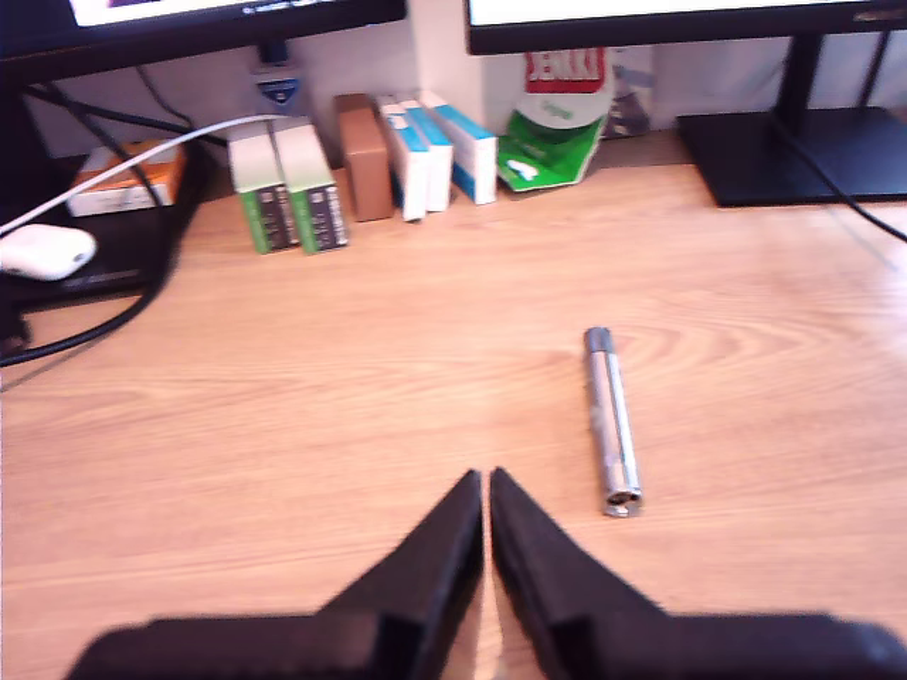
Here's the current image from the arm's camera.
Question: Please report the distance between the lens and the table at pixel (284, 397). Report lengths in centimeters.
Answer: 33.9 centimeters

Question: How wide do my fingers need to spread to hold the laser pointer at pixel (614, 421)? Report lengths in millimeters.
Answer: 17 millimeters

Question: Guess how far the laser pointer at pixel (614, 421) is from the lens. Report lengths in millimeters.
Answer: 285 millimeters

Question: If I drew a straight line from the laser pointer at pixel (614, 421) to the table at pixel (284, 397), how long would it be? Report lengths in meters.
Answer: 0.171 meters

